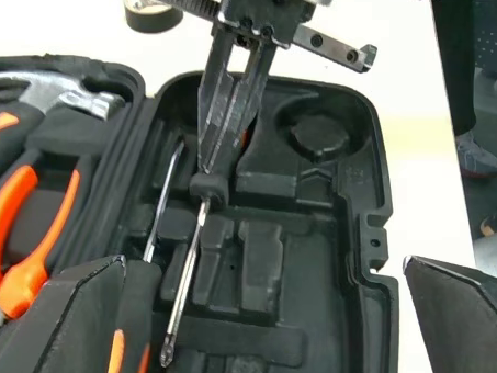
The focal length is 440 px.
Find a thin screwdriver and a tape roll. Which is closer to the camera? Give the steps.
Thin screwdriver: at (182, 281), depth ≈ 21.0 cm
Tape roll: at (151, 12), depth ≈ 36.3 cm
Compare the depths: 21.0 < 36.3
Closer: thin screwdriver
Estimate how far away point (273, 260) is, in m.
0.21
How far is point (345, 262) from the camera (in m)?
0.22
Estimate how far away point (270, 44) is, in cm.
19.9
